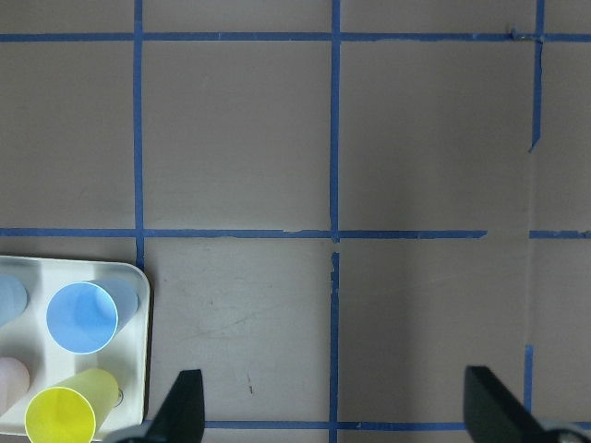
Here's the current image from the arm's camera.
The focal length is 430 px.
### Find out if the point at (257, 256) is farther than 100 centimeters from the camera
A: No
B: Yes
A

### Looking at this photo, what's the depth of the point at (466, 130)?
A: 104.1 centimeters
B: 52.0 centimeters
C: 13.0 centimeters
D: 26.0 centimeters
B

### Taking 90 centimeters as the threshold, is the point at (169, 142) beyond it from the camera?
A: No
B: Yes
A

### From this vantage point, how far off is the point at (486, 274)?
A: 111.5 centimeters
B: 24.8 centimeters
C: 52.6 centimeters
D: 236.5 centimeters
C

